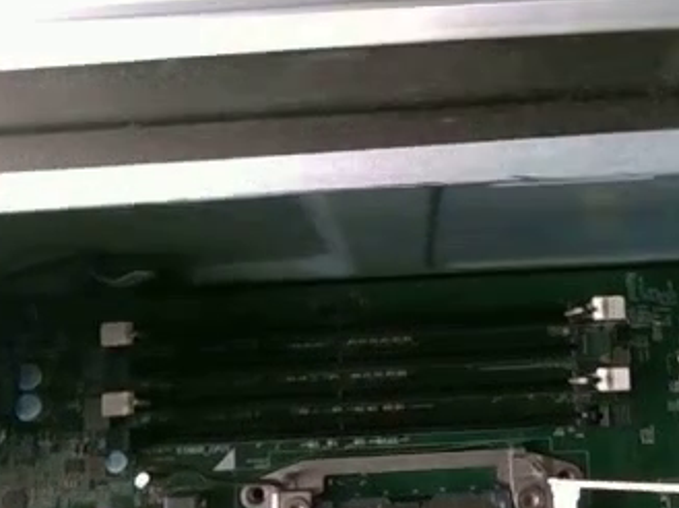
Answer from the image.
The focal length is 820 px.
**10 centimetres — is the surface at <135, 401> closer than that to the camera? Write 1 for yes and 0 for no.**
0

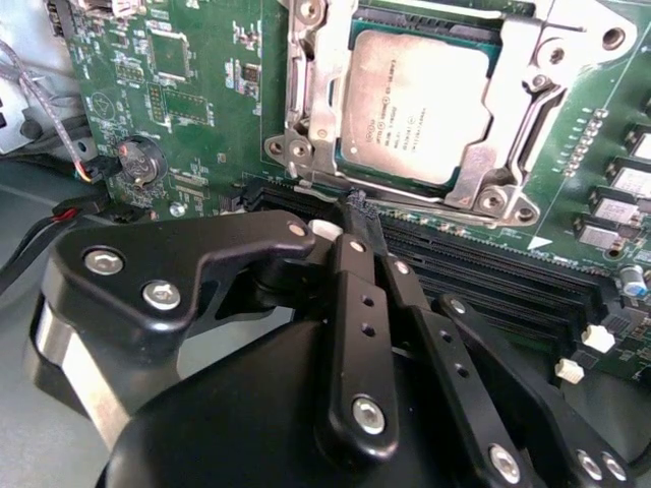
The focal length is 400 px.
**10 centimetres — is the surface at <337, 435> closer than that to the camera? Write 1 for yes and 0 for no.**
1

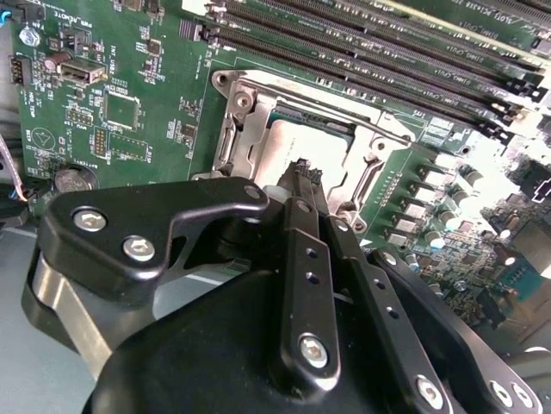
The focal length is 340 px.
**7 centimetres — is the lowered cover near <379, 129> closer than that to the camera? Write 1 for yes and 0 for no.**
0

